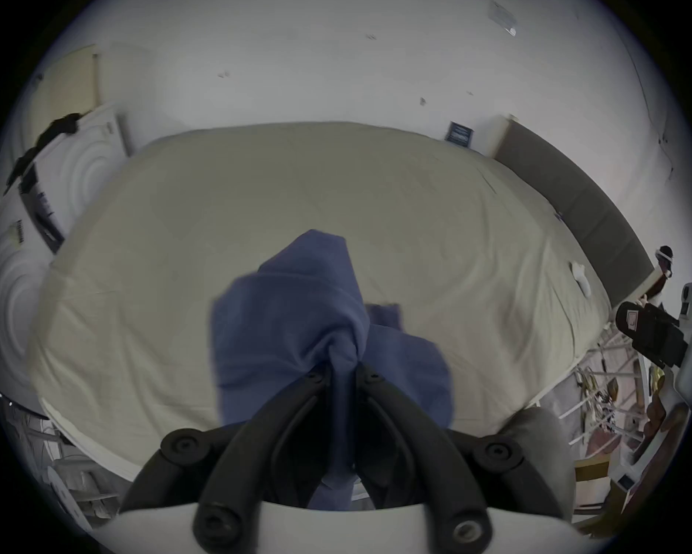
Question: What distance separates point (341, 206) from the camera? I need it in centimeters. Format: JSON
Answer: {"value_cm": 37.8}

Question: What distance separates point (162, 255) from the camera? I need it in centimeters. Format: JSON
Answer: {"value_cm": 25.9}

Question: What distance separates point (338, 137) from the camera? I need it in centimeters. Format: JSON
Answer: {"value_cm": 62.3}

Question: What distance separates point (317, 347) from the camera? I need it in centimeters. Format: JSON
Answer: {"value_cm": 10.8}

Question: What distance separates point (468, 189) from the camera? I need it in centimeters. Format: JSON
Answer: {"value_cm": 53.8}

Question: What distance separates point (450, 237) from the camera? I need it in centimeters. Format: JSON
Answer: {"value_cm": 38.2}

